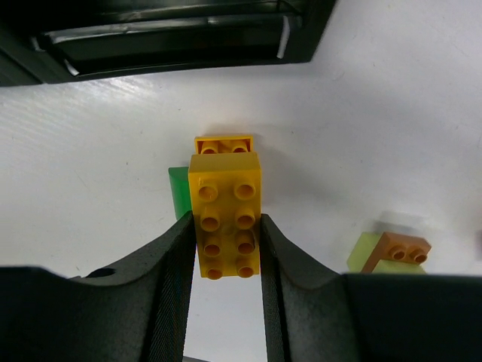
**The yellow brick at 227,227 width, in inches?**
1.2 inches

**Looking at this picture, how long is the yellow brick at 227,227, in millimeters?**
61 millimeters

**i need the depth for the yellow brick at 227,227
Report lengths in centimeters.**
13.5 centimeters

